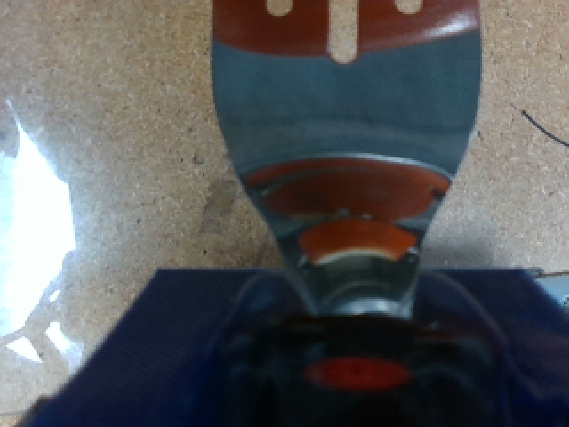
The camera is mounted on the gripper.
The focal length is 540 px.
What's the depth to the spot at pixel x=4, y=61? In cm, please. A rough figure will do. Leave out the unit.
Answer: 21
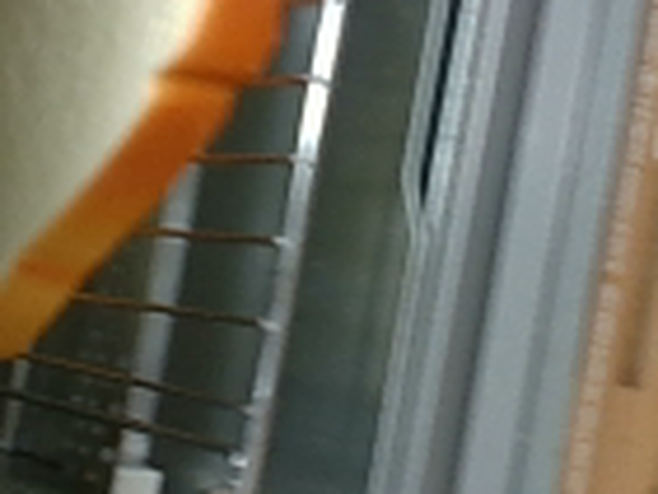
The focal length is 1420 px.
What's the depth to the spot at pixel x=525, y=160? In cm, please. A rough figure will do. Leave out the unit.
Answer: 34
